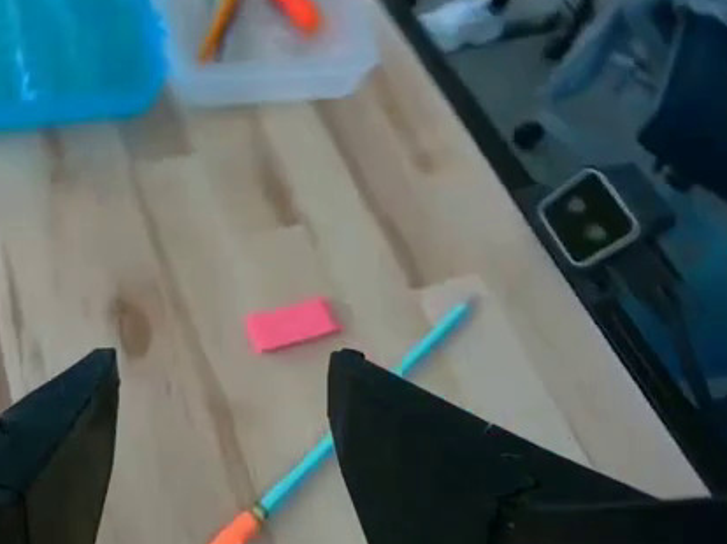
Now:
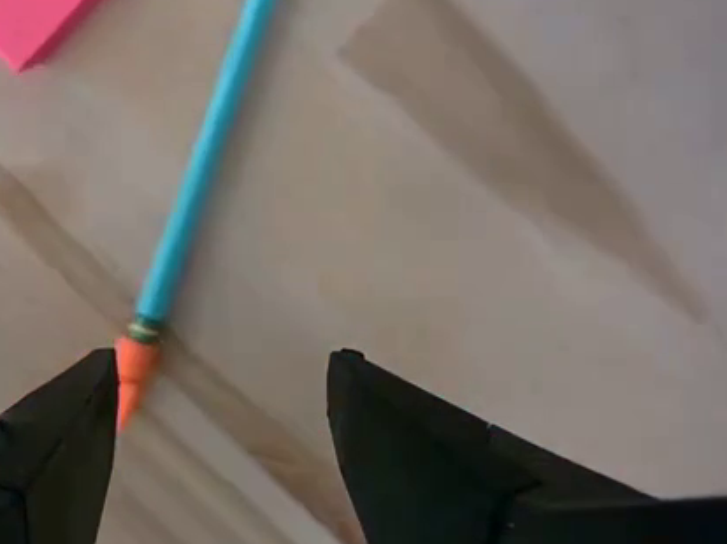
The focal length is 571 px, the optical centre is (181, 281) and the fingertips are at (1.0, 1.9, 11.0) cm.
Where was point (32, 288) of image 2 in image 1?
[204, 458]
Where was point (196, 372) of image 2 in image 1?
out of view
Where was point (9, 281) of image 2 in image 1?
[194, 448]
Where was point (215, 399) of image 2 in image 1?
out of view
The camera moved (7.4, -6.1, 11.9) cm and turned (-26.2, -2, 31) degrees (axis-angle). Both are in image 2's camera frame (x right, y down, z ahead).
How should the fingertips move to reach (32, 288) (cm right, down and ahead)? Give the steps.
In image 1: (204, 458)
Lens distortion: small
Without the rotation = (204, 458) rotated by (26.2, 2, -31) degrees = (239, 162)
Shift in x = 239 − 32 = 207 px
Pixels from centre = 239 − 181 = 58 px
Depth = (focal length × move right − pixels from centre × move ahead) / shift = (571 × 7.4 − 58 × 11.9) / 207 = (4225.4 − 690.2) / 207 = 3535.2 / 207 = 17.1 cm
Right of the camera = (x − centre x) × depth / focal length = (32 − 181) × 17.1 / 571 = -4.5 cm
Down from the camera = (y − centre y) × depth / focal length = (288 − 281) × 17.1 / 571 = 0.2 cm
From the fingertips = (right, down, depth) − fingertips = (-4.5, 0.2, 17.1) − (1.0, 1.9, 11.0) = (-5.5, -1.7, 6.1) cm
Would the fingertips close on that exact spot? no
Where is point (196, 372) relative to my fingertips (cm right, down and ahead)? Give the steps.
In image 1: out of view, so can't triangulate
Depth ≈ 16.3 cm
Right of the camera = (x − centre x) × depth / focal length = (196 − 181) × 16.3 / 571 = 0.4 cm
Down from the camera = (y − centre y) × depth / focal length = (372 − 281) × 16.3 / 571 = 2.6 cm
From the fingertips = (right, down, depth) − fingertips = (0.4, 2.6, 16.3) − (1.0, 1.9, 11.0) = (-0.6, 0.7, 5.3) cm
Would the fingertips close on that exact spot? no
